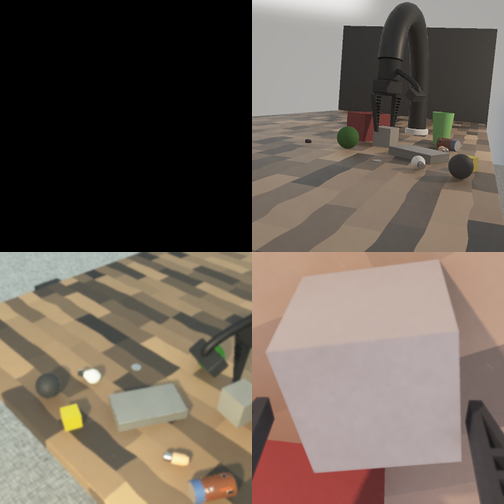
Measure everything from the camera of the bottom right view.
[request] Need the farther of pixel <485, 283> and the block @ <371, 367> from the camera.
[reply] pixel <485, 283>
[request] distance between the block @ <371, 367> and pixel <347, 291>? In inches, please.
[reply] 1.4
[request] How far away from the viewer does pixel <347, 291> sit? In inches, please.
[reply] 5.0
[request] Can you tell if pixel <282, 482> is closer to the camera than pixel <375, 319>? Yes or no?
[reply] No
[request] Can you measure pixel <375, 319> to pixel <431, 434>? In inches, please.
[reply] 1.6
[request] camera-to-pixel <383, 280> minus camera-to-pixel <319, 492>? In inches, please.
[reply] -2.0
